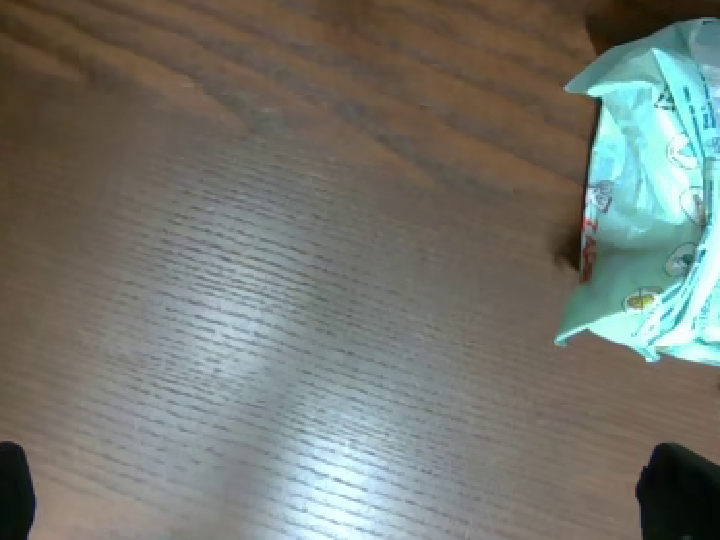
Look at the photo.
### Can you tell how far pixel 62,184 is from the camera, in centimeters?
23.9 cm, roughly.

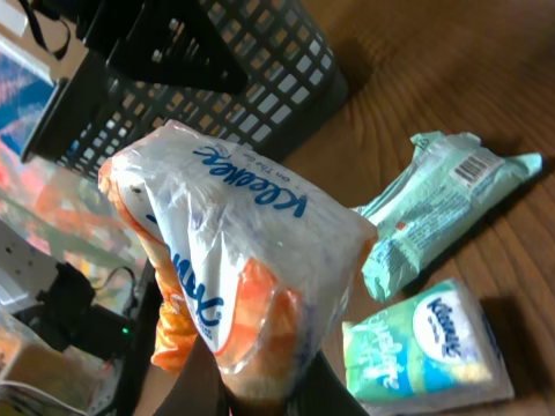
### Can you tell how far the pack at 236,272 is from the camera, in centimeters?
6.6 cm, roughly.

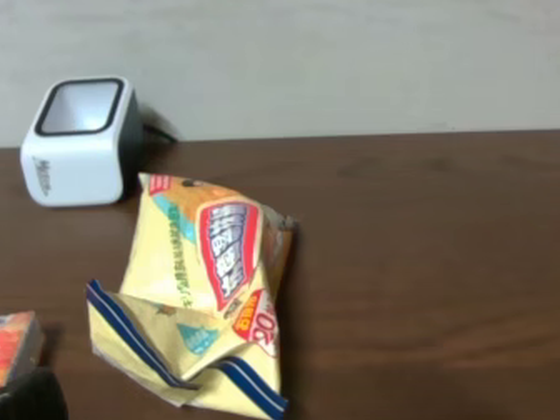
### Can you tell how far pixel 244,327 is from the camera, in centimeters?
28.0 cm, roughly.

